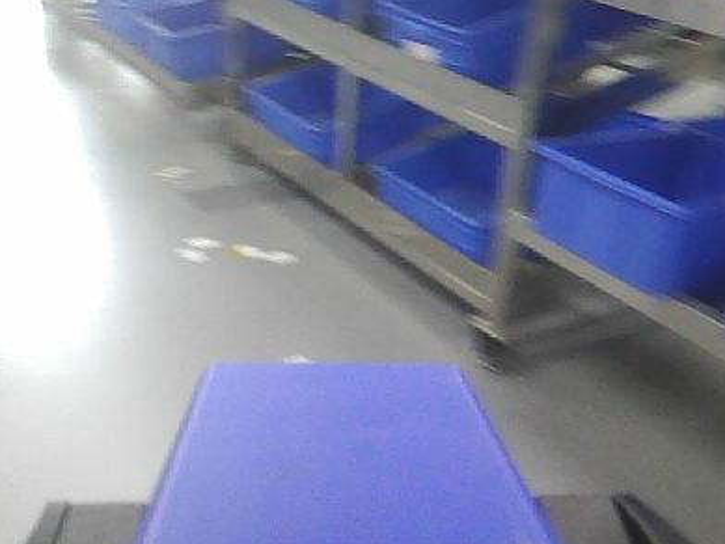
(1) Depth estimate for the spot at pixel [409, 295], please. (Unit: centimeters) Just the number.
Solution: 232.7
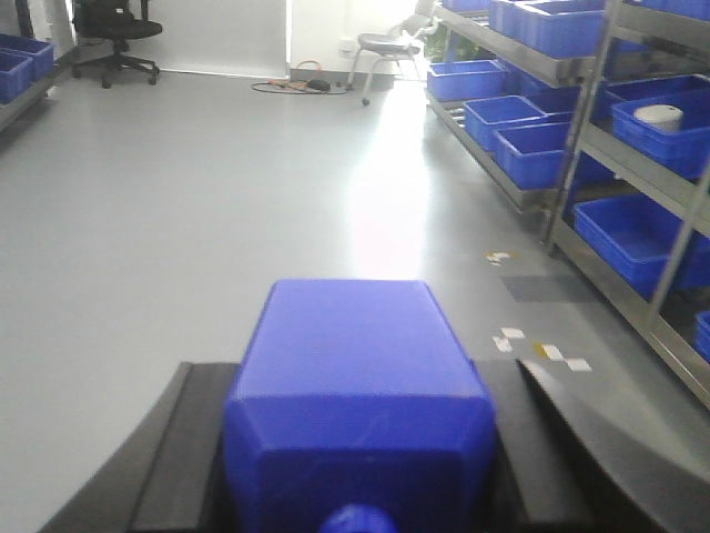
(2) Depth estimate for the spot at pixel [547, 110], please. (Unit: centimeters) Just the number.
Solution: 290.0
